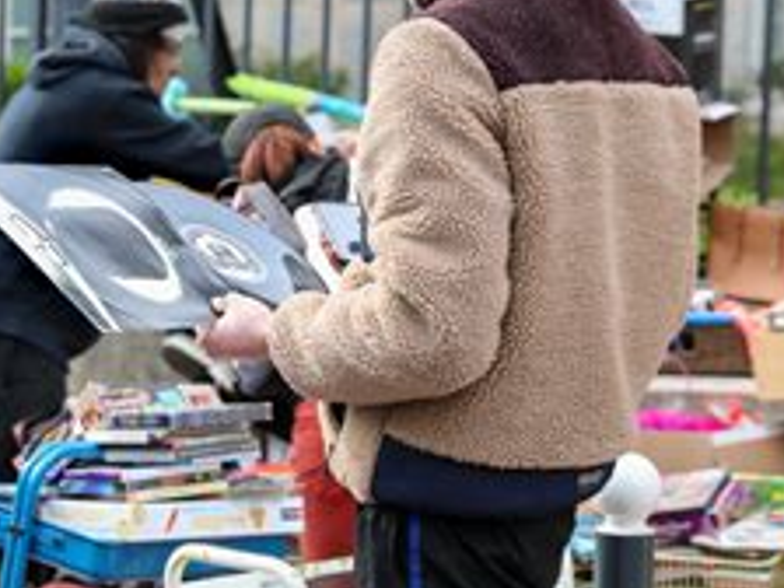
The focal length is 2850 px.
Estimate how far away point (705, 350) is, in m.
6.53
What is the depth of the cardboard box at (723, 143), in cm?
673.8
